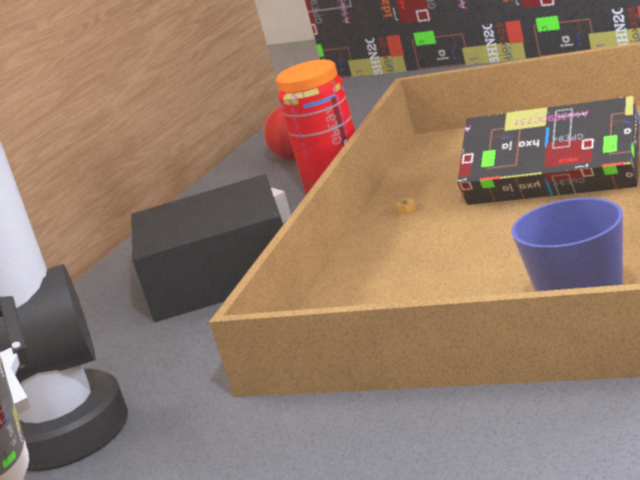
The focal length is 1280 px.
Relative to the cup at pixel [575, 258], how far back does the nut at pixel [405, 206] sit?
~0.36 metres
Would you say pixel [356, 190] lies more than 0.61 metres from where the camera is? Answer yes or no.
yes
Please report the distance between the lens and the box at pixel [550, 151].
~1.31 metres
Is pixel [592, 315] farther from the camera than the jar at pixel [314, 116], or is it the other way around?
the jar at pixel [314, 116]
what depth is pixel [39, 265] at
~1.06 metres
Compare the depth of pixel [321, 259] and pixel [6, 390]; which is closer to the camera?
pixel [6, 390]
